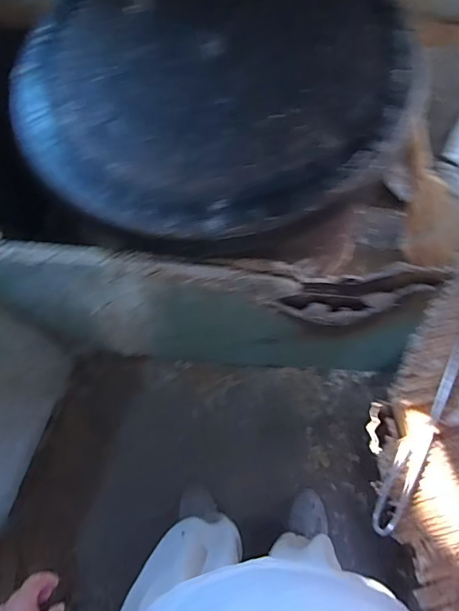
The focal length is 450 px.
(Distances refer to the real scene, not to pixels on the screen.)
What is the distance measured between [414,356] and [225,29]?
0.560 m

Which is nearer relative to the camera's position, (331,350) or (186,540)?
(186,540)

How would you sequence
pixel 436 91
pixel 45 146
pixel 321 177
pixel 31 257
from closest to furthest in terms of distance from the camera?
pixel 321 177 < pixel 45 146 < pixel 31 257 < pixel 436 91

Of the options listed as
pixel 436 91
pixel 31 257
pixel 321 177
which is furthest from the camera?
pixel 436 91

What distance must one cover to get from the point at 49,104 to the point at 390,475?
705 millimetres

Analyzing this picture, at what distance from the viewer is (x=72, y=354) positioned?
4.074 feet

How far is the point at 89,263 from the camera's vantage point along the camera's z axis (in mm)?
706

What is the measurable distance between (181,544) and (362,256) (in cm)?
86.2

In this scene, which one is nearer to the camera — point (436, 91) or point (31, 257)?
point (31, 257)

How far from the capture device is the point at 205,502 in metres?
1.186

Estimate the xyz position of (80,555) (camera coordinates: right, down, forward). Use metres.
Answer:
(-0.355, 0.594, 1.166)

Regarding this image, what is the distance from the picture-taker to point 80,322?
0.996 m

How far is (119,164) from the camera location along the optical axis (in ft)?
2.013

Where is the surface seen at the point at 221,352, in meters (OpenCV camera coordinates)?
(-0.018, 0.125, 1.238)

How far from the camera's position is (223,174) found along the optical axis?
599mm

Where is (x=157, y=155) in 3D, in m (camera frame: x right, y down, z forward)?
(-0.100, -0.210, 0.611)

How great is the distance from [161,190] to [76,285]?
26.8cm

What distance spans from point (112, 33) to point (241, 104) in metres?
0.275

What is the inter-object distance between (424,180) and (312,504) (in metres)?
0.880

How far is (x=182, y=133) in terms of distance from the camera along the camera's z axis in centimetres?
61.5

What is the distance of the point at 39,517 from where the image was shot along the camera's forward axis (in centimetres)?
119.0

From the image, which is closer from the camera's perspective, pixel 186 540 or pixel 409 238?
pixel 186 540

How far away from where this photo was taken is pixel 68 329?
1.094 meters
